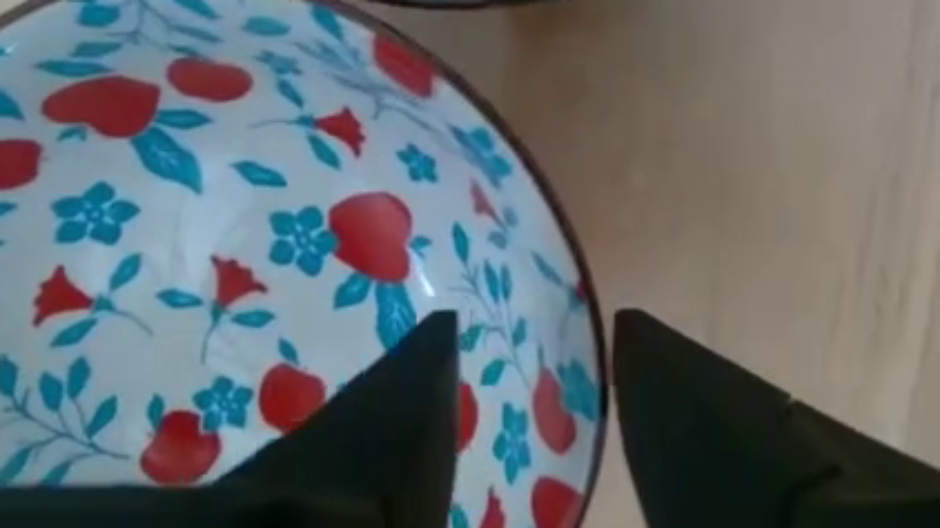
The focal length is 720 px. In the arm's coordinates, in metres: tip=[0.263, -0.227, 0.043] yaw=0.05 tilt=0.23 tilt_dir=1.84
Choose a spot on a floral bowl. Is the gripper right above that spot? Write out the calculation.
Floral bowl: at (194, 183)
Spot straight below the gripper: (540, 333)
Gap right in the image: about -0.070 m
Gap up in the image: about 0.022 m
Image right, in the arm's axes = (cos(yaw), sin(yaw)) = (cos(0.05), sin(0.05)) = (0.999, 0.050)
Image up, in the arm's axes = (-sin(yaw), cos(yaw)) = (-0.050, 0.999)
Move = gap right * image right + gap up * image up = -0.070 * (0.999, 0.050) + 0.022 * (-0.050, 0.999) = (-0.071, 0.018) m
Goal = tip + move = (0.263, -0.227) + (-0.071, 0.018) = (0.192, -0.209) m
Distance to move = sqrt((-0.071)^2 + 0.018^2) = 0.073 m
Lined up (within 0.02 m)? 0.073 >= 0.02, so no
